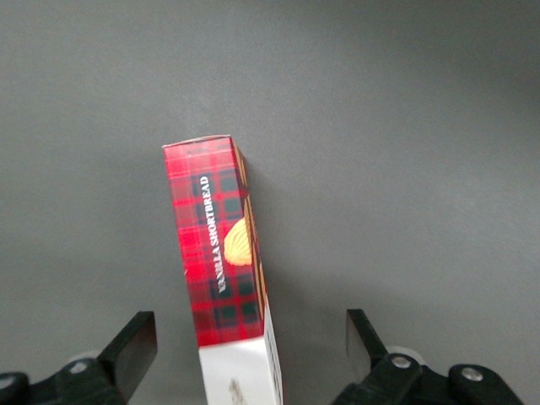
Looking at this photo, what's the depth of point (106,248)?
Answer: Its depth is about 292 mm.
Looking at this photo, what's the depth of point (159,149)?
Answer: Its depth is about 292 mm.
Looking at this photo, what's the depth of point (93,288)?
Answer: Its depth is about 292 mm.
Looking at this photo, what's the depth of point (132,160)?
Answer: Its depth is about 291 mm.
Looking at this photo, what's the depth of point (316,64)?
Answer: Its depth is about 294 mm.
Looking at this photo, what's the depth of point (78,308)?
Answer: Its depth is about 292 mm.
